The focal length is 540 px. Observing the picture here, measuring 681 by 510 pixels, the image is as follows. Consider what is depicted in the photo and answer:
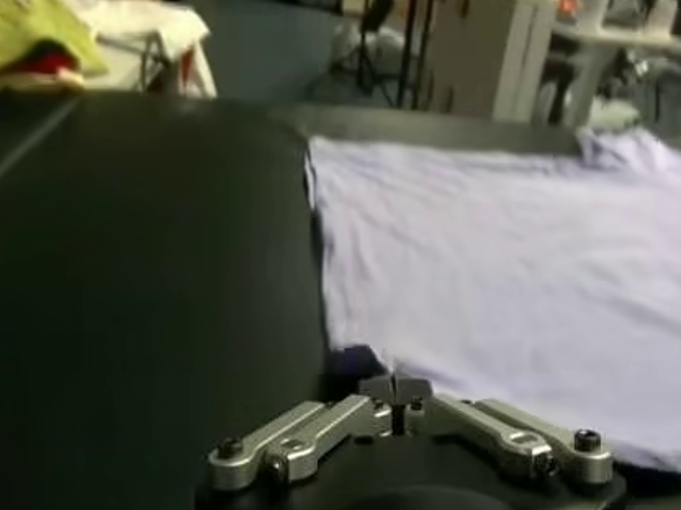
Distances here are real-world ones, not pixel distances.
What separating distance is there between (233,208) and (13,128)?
0.269 meters

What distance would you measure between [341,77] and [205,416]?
3.613m

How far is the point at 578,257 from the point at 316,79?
338.4 centimetres

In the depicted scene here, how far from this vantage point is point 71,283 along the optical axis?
1.168 feet

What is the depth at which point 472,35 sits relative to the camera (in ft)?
5.123

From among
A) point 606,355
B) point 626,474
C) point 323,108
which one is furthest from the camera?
point 323,108

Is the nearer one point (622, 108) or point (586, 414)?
point (586, 414)

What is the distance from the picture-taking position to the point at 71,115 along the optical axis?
592 millimetres

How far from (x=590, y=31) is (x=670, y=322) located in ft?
4.260

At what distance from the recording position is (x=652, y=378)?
0.315m

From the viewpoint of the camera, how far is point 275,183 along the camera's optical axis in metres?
0.499

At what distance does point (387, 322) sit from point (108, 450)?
0.558 ft

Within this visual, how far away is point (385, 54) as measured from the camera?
3.595 m

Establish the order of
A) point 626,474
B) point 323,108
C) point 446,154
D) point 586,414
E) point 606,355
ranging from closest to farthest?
1. point 626,474
2. point 586,414
3. point 606,355
4. point 446,154
5. point 323,108

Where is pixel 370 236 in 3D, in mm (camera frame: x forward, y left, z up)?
(431, -25, 15)

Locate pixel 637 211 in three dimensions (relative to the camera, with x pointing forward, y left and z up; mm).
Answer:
(512, -293, 43)

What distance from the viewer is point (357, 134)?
61.7 cm

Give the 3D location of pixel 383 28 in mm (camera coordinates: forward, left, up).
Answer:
(3809, -313, 1609)

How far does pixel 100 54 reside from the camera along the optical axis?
2.617ft

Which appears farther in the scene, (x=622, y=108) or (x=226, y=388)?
(x=622, y=108)

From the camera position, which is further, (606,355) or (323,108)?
(323,108)

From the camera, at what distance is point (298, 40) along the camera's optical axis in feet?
14.651

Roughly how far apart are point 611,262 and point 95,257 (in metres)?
0.394
